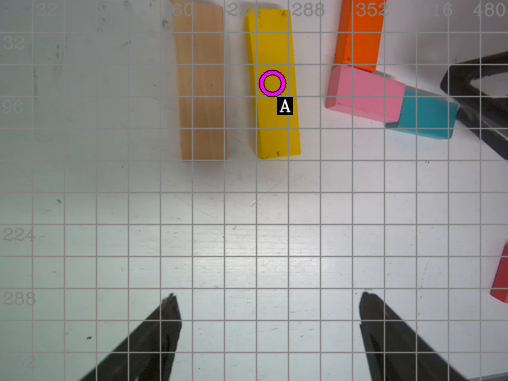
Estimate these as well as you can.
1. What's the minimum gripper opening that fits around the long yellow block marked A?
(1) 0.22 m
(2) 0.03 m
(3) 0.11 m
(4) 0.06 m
(2)
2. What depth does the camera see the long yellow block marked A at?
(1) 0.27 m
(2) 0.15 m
(2)
